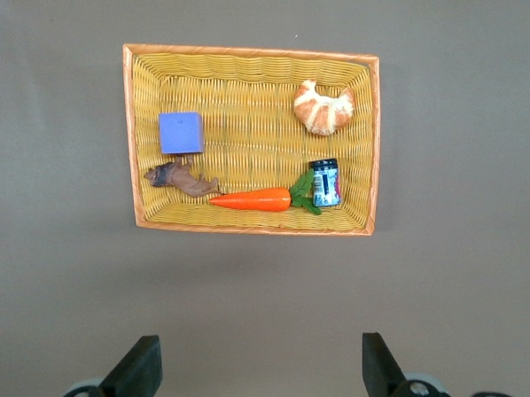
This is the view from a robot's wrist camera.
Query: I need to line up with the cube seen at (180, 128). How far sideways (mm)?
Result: Best guess: 150 millimeters left.
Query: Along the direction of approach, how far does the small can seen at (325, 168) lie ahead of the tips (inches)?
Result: About 16.4 inches.
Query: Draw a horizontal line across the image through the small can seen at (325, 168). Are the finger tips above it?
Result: No.
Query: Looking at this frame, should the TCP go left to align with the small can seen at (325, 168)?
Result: no
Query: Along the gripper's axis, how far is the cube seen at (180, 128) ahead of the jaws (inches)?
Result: About 15.5 inches, forward only.
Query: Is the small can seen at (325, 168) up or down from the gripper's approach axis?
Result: Go up.
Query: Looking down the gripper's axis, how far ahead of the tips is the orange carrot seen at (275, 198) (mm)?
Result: That'd be 429 millimeters.
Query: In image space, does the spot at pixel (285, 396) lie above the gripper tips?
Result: No.
